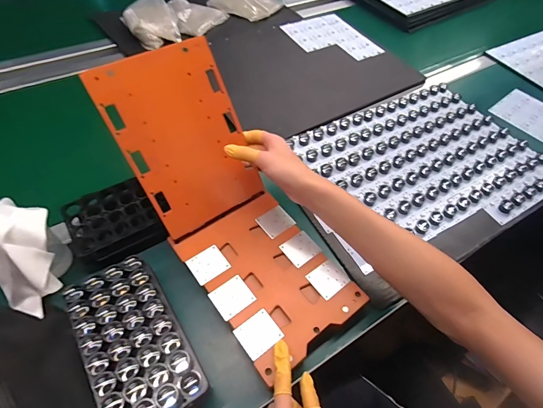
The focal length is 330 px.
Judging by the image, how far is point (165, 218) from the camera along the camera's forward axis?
47.1 centimetres

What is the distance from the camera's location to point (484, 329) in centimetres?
34.5

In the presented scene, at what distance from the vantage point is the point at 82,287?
0.42m

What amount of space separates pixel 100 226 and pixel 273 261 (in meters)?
0.25

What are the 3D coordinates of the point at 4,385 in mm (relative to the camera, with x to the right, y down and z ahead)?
(-299, 204, 399)

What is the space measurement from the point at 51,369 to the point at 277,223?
336 mm

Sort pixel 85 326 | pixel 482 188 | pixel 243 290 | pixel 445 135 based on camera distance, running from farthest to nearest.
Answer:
pixel 445 135, pixel 482 188, pixel 243 290, pixel 85 326

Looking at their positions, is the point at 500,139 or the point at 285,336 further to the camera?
the point at 500,139

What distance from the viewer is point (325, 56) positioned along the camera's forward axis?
82.0 cm

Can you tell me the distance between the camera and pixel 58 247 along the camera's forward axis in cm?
49.6

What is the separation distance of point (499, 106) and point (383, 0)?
1.540ft

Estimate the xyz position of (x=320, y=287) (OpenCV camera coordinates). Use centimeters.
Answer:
(6.8, 11.5, 45.3)

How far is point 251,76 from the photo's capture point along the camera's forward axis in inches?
29.23

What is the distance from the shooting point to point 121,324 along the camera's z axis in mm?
395

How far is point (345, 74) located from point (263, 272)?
549 mm

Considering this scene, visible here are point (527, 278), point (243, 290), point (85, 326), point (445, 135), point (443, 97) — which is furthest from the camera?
point (527, 278)

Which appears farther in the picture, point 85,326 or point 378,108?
point 378,108

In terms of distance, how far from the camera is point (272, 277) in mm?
463

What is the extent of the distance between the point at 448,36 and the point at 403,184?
2.122 ft

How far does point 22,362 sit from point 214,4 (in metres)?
0.95

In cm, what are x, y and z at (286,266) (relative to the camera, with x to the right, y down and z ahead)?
(2.3, 8.8, 47.4)

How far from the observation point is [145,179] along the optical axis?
44.9 cm

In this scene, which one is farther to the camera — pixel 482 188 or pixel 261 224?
pixel 482 188
